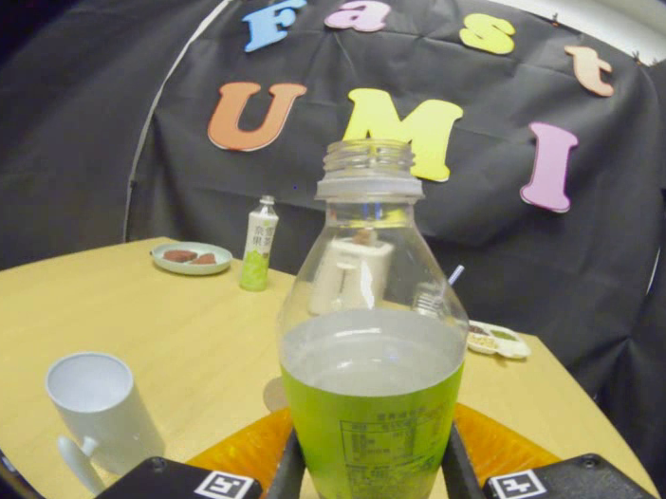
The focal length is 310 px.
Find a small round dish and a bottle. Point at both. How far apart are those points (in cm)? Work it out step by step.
Small round dish: pixel (192, 269), depth ≈ 58.4 cm
Bottle: pixel (373, 322), depth ≈ 8.6 cm
Difference across the image ≈ 40.4 cm
Depth difference = 58.4 − 8.6 = 49.8 cm
Total distance = √(difference across the image² + depth difference²) = √(40.4² + 49.8²) = 64.1 cm
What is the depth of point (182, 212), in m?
0.812
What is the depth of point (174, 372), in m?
0.280
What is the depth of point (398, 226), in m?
0.094
